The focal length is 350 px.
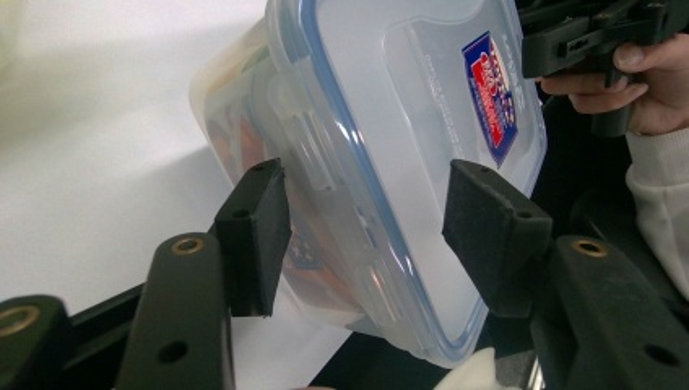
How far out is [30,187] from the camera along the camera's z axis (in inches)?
4.59

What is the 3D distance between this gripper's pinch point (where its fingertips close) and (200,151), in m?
0.087

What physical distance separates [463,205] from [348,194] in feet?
0.103

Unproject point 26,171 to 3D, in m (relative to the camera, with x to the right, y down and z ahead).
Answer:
(-0.107, -0.008, 0.118)

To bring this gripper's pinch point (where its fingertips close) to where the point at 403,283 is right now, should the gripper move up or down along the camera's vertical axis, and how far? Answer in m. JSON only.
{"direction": "down", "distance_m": 0.030}

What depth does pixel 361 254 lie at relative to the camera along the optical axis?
0.100 m

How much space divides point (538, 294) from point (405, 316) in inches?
1.63

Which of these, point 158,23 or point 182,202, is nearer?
point 182,202

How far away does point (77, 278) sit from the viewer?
11.4 centimetres

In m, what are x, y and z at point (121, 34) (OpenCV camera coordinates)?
(-0.102, -0.073, 0.159)

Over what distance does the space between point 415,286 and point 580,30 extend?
186 mm

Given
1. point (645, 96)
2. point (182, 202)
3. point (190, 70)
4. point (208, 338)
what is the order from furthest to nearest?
point (645, 96)
point (190, 70)
point (182, 202)
point (208, 338)

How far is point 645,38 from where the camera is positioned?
194 mm

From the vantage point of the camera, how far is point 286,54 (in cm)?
8.3

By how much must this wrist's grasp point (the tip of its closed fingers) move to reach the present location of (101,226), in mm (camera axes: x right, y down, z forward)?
(-91, 16, 16)

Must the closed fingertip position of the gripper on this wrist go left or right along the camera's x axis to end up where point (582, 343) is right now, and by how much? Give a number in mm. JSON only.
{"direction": "right", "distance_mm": 32}

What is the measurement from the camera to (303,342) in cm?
14.8

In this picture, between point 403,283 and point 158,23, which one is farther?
point 158,23

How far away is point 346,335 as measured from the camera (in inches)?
6.38

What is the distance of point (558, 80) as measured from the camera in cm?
25.7

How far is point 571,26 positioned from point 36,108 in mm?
252

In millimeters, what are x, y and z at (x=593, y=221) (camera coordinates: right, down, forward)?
(237, 25, 333)

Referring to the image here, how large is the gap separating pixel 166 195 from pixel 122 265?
3.1 centimetres

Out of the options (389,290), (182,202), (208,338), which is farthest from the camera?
(182,202)

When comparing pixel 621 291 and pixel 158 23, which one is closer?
pixel 621 291

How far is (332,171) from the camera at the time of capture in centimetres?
9.1

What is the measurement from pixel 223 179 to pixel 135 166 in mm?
35
